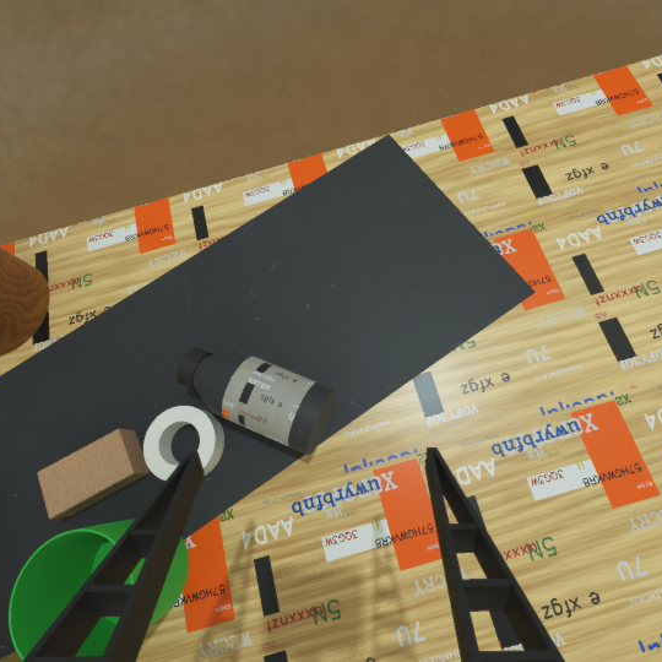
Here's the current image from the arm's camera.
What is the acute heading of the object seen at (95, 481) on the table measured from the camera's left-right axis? Approximately 28°.
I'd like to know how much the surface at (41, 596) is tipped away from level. Approximately 89°.
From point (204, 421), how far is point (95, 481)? Approximately 8.7 centimetres.
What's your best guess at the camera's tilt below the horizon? Approximately 71°.
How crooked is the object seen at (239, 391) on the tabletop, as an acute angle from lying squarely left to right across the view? Approximately 24°.
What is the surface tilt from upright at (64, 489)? Approximately 90°.
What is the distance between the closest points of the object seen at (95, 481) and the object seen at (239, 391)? Approximately 5.7 centimetres.
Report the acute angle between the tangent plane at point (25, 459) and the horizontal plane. Approximately 0°.
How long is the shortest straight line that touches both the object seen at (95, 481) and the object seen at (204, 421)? Approximately 0.9 centimetres.
